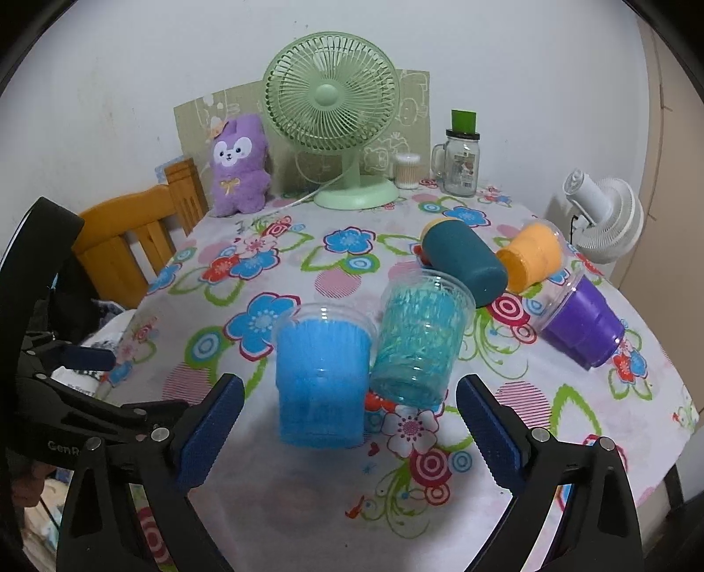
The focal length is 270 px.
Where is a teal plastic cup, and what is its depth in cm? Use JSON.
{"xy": [429, 312], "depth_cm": 17.4}
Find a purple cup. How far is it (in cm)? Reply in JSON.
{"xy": [577, 322], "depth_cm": 17.3}
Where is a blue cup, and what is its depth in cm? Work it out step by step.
Pixel: (324, 342)
Endpoints: (276, 371), (368, 380)
Size in pixels = √((368 - 276)² + (380 - 371)²) = 92 px
Physical size ≈ 5.8 cm
Distance from the camera = focal length × physical size / size in pixels = 270 × 5.8 / 92 = 17.0 cm
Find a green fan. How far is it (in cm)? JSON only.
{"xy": [331, 86], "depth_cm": 29.7}
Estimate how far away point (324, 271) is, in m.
0.329
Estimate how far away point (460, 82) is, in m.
0.448
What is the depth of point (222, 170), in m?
0.462
